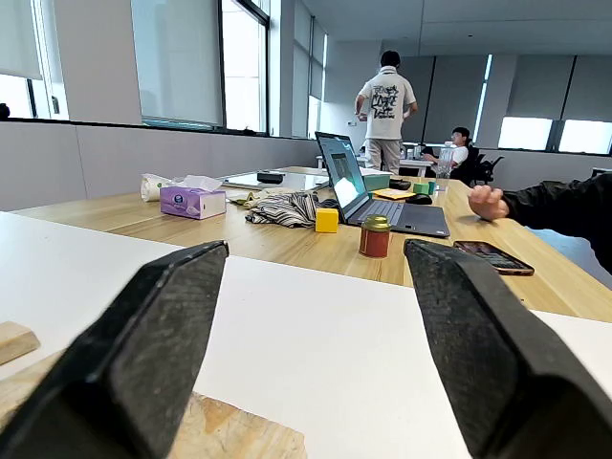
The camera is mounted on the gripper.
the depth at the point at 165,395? about 65 mm
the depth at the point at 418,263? about 92 mm
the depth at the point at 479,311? about 60 mm
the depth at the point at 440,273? about 77 mm
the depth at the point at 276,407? about 215 mm
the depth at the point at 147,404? about 59 mm
